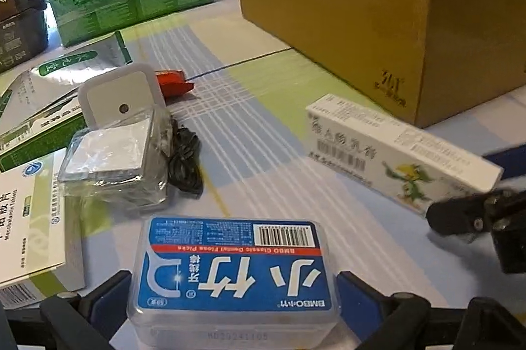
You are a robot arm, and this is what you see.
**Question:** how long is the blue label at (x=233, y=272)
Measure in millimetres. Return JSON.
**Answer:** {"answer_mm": 72}

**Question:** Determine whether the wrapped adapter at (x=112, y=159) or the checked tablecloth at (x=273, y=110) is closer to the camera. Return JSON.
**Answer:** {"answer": "wrapped adapter"}

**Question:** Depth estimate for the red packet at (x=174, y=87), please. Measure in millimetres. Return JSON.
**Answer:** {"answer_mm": 334}

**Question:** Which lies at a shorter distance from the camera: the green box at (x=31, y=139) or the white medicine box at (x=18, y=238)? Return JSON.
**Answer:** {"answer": "white medicine box"}

